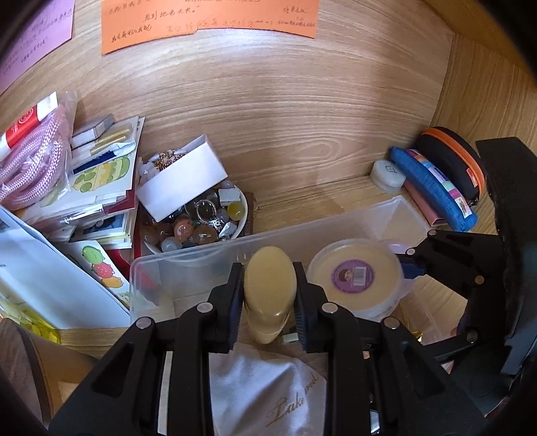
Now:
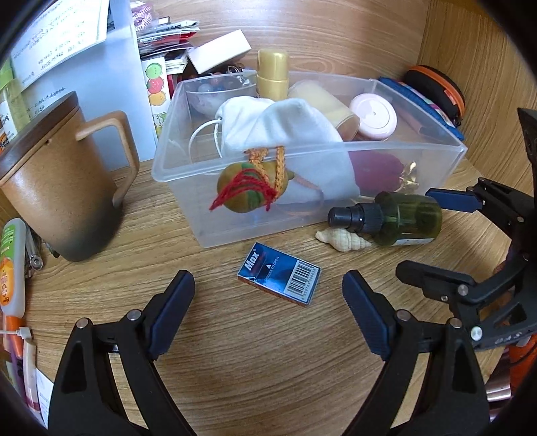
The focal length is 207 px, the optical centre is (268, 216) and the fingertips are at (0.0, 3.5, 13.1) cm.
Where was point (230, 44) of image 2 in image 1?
[192, 174]
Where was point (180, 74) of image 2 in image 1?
[129, 249]
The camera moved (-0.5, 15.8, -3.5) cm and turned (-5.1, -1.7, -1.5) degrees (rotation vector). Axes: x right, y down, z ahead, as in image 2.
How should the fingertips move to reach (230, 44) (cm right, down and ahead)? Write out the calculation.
Same point in image 1: (192, 174)
Lens distortion: too large to triangulate
Estimated depth ≈ 17.8 cm
Right of the camera ≈ -4.6 cm
Down from the camera ≈ -20.6 cm
From the fingertips = (right, down, depth) − fingertips = (-4.6, -20.6, 17.8) − (0.0, 3.5, 13.1) = (-4.6, -24.1, 4.7) cm
Between the fingers? no
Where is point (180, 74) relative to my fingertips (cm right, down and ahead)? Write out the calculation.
Same point in image 1: (129, 249)
Lens distortion: too large to triangulate
Estimated depth ≈ 17.3 cm
Right of the camera ≈ -9.8 cm
Down from the camera ≈ -15.7 cm
From the fingertips = (right, down, depth) − fingertips = (-9.8, -15.7, 17.3) − (0.0, 3.5, 13.1) = (-9.8, -19.2, 4.2) cm
Between the fingers? no
